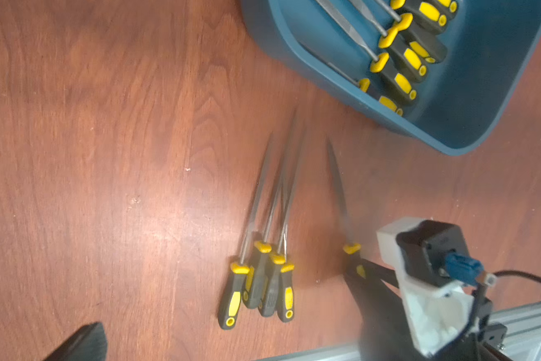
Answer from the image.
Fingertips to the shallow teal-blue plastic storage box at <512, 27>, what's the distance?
31.7 centimeters

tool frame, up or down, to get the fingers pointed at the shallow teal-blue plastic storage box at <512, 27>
up

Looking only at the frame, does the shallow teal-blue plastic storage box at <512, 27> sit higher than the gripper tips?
yes

